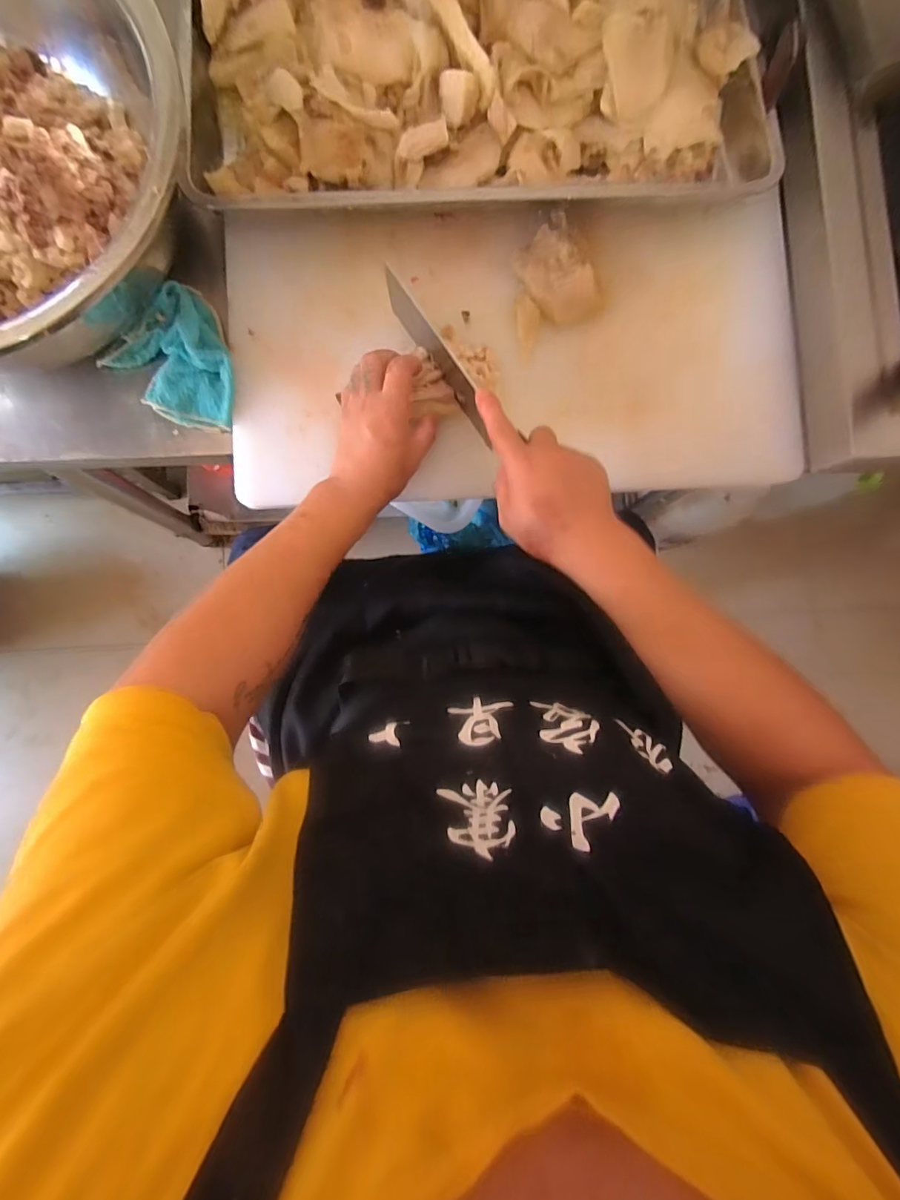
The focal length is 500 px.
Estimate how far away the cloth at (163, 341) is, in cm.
51.1
